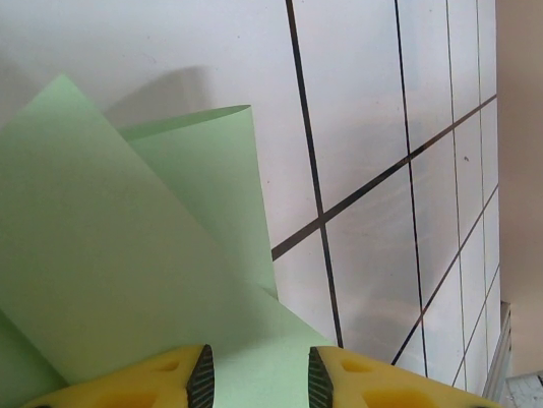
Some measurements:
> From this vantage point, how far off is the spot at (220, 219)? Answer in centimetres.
10.6 cm.
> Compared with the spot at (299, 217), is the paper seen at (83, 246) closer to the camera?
Yes.
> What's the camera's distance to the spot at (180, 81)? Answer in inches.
3.8 in.
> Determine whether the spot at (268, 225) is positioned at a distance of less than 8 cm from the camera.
No.
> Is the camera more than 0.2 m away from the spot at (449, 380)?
Yes.
